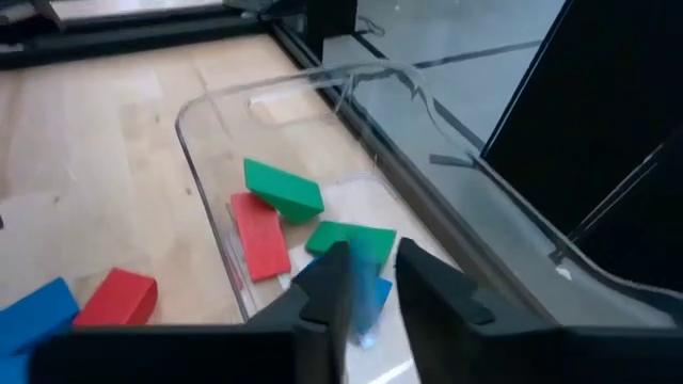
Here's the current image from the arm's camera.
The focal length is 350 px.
Q1. Please determine how far apart the red slab seen at [259, 237] and the green wedge seen at [284, 189] are. Use a full sentence.
A1. The segment joining the red slab and the green wedge has a length of 40 mm.

Q2. Compute the depth of the green wedge in camera coordinates. Use a full sentence.
A2. Measured from the camera, the green wedge is 259 mm away.

Q3. What distance separates the red slab from the camera? Use a full sentence.
A3. The camera sees the red slab at a depth of 255 mm.

Q4. What is the maximum extent of the green wedge? Use a full sentence.
A4. The estimate for the length of the green wedge is 64 mm.

